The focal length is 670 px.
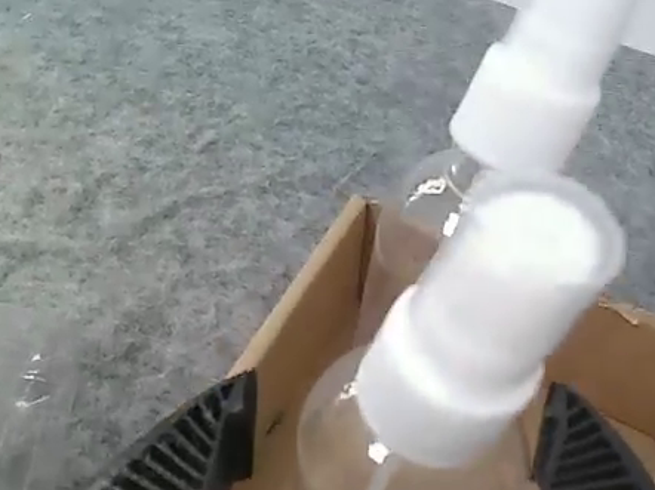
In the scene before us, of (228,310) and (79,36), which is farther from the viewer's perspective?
(79,36)

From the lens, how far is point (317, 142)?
282 mm

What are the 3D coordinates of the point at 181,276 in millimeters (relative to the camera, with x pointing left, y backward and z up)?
(51, -234, -11)

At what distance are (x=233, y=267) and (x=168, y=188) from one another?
4.5 cm

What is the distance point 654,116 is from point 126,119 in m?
0.269

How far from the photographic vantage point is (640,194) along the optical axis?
0.321m

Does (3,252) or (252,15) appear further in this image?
(252,15)

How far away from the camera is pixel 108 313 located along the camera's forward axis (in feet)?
0.731

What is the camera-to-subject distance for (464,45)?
0.335 metres

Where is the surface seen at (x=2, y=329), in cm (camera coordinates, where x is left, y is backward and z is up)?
(10.5, -21.7, -2.7)

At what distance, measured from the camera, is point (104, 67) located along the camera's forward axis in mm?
296

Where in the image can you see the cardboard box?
(307, 307)

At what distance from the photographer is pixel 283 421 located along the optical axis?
217mm

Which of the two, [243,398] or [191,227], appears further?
[191,227]

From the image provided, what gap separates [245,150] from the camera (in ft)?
0.900

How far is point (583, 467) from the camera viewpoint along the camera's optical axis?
9.2 cm

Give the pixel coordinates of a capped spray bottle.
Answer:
[485, 320]

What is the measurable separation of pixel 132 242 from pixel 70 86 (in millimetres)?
90

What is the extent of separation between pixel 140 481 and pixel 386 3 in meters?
0.302
